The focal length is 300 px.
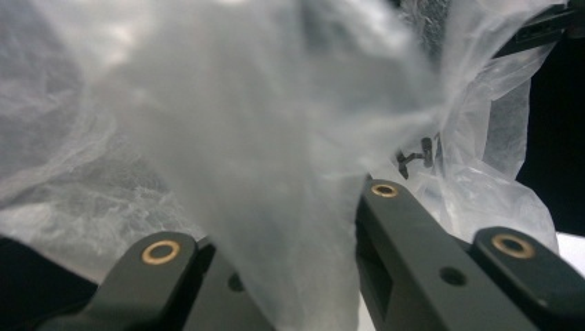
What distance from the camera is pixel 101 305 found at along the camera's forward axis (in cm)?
4.8

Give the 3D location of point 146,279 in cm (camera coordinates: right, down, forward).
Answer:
(-2.6, 2.0, 5.3)

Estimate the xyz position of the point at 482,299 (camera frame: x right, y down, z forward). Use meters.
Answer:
(0.029, 0.020, 0.045)

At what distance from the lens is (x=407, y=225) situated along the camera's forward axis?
0.064 m

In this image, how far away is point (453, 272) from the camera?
0.052 metres

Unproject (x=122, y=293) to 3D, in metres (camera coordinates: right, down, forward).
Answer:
(-0.029, 0.021, 0.050)

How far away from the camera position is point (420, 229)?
0.062 meters

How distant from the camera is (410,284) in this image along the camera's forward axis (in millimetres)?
52

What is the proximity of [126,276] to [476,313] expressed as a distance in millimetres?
58

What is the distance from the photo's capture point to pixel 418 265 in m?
0.052

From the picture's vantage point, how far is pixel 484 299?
0.149ft

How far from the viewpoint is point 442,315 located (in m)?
0.044

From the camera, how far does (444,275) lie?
0.171 feet
